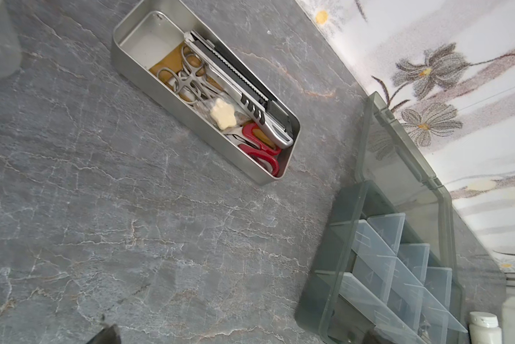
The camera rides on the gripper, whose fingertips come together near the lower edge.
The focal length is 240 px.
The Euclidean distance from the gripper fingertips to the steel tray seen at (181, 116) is 7.7 inches.
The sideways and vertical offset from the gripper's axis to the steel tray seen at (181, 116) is 2.1 inches left and 2.0 inches up.
